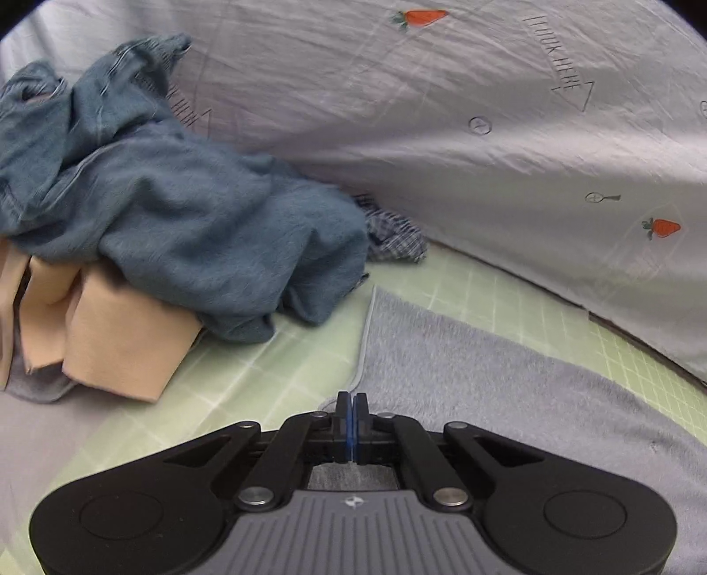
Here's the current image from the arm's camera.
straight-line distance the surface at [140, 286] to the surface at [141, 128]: 154 mm.
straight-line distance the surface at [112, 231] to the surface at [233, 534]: 207 mm.
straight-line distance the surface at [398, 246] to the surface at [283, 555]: 368 mm.
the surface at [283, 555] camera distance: 44 mm.
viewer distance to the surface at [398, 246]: 382 mm.
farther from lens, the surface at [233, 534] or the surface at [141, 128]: The surface at [141, 128].
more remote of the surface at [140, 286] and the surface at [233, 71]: The surface at [233, 71].
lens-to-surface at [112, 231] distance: 169 mm.
